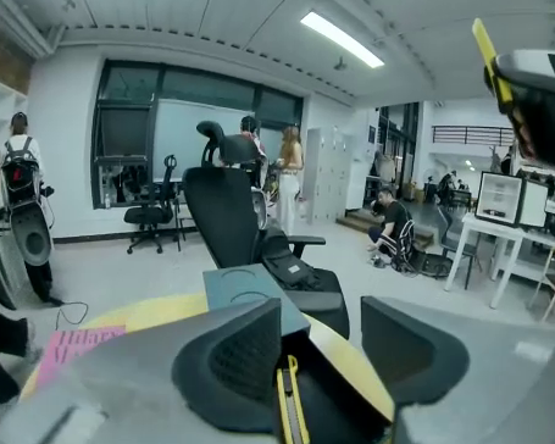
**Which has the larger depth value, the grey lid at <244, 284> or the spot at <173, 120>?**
spot at <173, 120>

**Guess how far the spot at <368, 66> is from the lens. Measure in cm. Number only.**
203.7

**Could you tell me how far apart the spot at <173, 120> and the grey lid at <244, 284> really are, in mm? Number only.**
3137

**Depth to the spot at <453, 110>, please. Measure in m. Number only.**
2.984

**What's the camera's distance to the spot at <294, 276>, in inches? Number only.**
34.7

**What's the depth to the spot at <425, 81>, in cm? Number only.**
166.1

